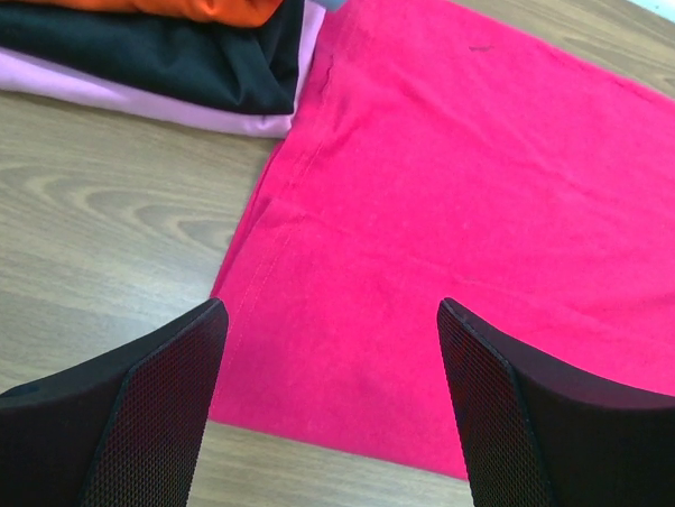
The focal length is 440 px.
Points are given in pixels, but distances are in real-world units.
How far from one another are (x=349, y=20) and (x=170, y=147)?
14.8 centimetres

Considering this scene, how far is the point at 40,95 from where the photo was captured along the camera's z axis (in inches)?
9.71

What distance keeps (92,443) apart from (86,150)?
0.22m

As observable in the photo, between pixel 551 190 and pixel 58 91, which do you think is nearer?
pixel 58 91

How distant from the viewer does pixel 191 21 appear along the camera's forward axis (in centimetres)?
21.6

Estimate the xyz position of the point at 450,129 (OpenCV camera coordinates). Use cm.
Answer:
(7.7, -8.4, 29.6)

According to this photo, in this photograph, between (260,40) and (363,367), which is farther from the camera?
(363,367)

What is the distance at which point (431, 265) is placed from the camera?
0.886 feet

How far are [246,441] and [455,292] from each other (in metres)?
0.15

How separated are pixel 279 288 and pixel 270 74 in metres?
0.11

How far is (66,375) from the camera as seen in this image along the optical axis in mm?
86

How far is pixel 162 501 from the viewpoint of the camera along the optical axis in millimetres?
100

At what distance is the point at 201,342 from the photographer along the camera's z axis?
126mm

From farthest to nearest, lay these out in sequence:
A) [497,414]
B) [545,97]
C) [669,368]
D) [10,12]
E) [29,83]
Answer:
[545,97] → [669,368] → [29,83] → [10,12] → [497,414]

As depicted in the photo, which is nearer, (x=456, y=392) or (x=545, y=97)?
(x=456, y=392)

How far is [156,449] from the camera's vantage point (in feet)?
0.32

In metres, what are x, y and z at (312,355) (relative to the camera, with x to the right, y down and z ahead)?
(-0.014, 0.056, 0.242)

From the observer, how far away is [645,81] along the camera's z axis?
0.35 meters

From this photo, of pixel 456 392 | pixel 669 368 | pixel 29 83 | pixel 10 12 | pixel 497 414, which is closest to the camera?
pixel 497 414

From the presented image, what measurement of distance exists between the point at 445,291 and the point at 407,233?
0.138 feet

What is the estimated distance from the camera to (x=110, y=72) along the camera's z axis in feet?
0.72

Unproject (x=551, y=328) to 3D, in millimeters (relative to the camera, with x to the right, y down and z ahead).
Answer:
(137, 48, 277)

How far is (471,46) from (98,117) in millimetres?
255
